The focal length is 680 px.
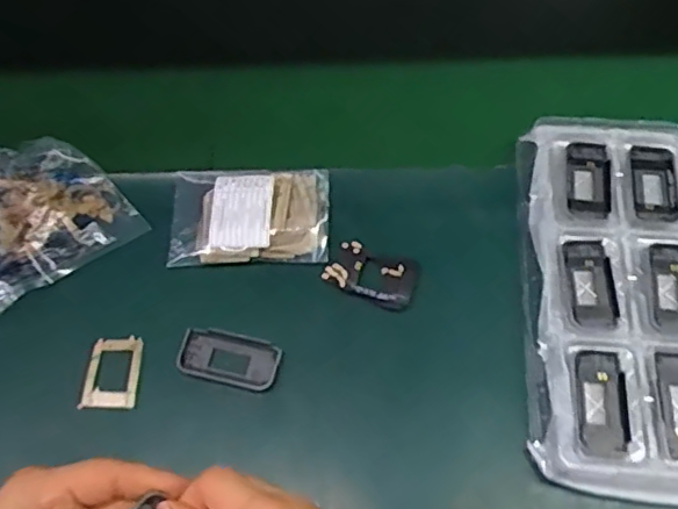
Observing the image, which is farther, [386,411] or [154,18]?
[154,18]

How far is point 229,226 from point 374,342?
155 mm

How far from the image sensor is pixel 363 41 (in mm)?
1192

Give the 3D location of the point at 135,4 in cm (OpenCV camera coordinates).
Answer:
(-26.8, -32.9, 89.3)

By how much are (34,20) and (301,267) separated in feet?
1.998

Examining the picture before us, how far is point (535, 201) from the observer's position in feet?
1.837

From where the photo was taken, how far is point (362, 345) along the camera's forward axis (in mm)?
567

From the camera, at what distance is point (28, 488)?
0.344 metres

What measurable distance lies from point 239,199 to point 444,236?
0.175 m

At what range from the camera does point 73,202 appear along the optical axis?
59.7 centimetres

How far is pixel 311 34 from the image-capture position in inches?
44.52

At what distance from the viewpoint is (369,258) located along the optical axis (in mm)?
564

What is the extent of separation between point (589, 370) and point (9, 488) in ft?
1.253

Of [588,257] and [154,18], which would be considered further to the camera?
[154,18]

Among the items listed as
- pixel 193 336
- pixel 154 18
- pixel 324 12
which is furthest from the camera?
pixel 324 12

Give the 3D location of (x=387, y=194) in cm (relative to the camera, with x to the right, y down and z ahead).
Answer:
(4.2, -5.2, 59.0)

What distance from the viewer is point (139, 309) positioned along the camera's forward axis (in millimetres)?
588

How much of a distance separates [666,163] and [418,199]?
0.210 metres

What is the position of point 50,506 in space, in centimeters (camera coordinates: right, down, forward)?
(-14.5, 12.7, 34.2)

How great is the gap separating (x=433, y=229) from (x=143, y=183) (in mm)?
261

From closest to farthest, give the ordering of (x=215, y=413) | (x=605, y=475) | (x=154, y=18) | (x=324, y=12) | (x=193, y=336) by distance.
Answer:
(x=605, y=475) < (x=193, y=336) < (x=215, y=413) < (x=154, y=18) < (x=324, y=12)

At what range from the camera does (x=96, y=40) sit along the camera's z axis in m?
1.017

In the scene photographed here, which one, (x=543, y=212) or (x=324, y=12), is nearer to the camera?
(x=543, y=212)
